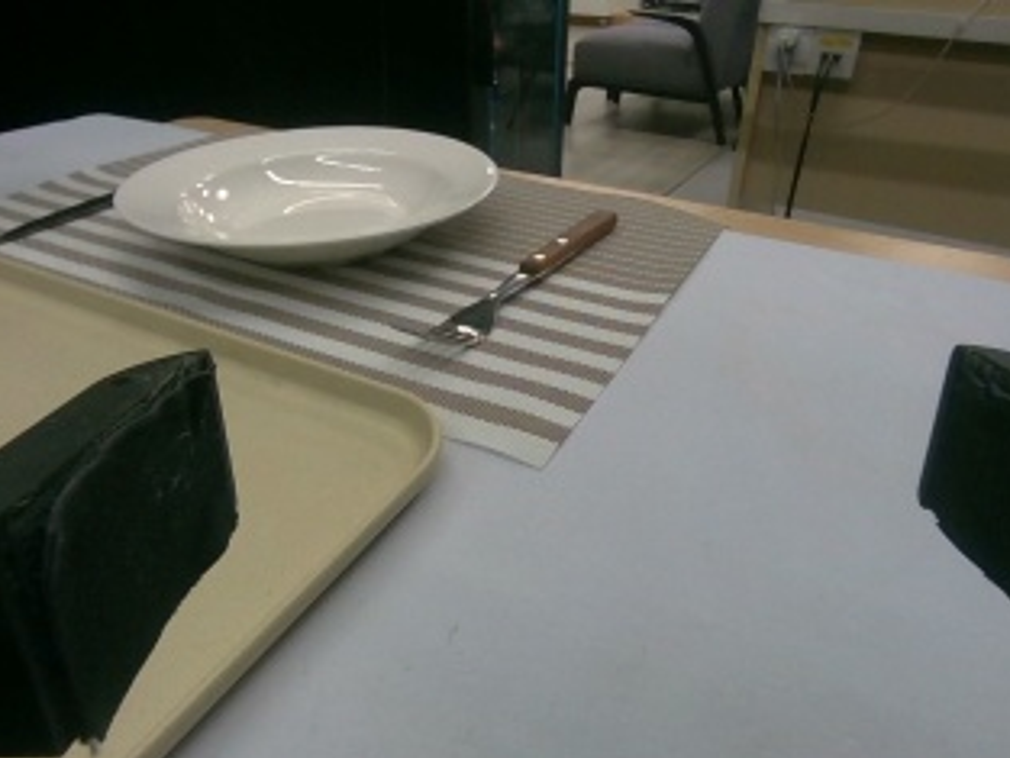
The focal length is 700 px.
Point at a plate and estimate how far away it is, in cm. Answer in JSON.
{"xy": [295, 198], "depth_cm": 45.4}
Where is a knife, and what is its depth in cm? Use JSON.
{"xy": [82, 211], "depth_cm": 44.9}
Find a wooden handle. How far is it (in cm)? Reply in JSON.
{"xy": [595, 227], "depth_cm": 41.9}
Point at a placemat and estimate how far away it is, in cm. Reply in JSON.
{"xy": [514, 388], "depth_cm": 29.3}
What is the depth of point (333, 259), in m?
0.372
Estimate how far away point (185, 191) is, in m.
0.414
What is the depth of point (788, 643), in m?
0.190
